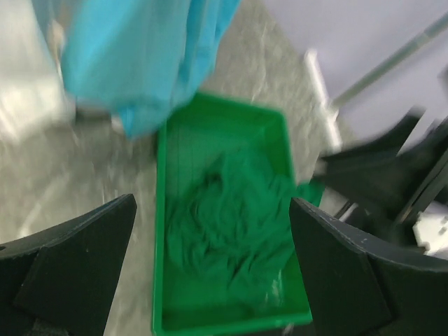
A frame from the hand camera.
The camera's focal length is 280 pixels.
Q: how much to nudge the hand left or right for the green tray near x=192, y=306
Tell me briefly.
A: It comes to 3.9 cm left.
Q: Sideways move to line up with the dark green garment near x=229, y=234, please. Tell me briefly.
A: 1.4 cm right, approximately.
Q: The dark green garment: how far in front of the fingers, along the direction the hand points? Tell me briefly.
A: About 10.0 cm.
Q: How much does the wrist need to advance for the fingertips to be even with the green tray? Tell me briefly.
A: 1.7 cm more.
